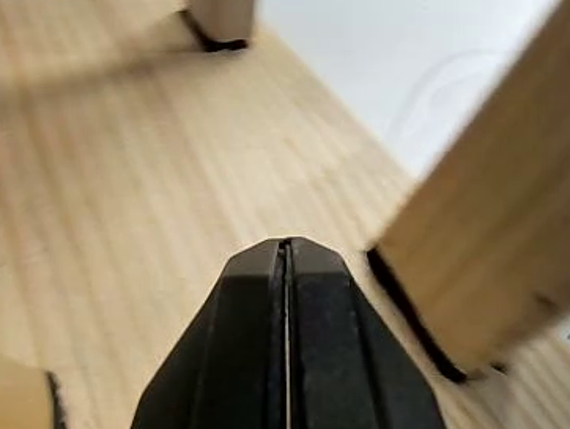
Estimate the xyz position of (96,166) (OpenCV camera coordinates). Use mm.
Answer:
(-55, -14, 137)

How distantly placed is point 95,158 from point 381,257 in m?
0.087

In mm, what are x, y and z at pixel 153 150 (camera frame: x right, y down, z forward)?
(-40, -19, 143)

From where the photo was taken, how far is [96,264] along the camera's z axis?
11.8 cm

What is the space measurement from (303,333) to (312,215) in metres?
0.070

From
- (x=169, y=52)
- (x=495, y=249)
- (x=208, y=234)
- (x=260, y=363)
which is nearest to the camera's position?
(x=260, y=363)

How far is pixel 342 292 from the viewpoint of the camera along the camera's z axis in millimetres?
74

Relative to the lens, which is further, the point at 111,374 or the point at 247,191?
the point at 247,191

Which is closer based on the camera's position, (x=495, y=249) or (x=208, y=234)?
(x=495, y=249)

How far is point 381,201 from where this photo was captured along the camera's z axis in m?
0.139

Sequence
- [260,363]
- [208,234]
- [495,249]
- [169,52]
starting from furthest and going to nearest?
[169,52] → [208,234] → [495,249] → [260,363]

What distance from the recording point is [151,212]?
12.9 centimetres

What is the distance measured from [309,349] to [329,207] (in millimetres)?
76

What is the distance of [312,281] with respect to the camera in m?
0.077

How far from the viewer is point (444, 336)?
111 mm

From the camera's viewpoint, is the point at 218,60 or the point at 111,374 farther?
the point at 218,60

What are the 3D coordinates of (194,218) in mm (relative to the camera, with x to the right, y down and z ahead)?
(-25, 1, 129)

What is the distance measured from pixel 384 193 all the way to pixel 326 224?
22mm

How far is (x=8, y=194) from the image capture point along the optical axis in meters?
0.128

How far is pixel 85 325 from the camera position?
0.354 ft

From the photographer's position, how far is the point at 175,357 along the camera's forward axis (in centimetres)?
6.8

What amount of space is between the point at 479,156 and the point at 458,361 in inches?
2.00

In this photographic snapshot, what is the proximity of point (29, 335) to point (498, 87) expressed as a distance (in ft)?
0.358
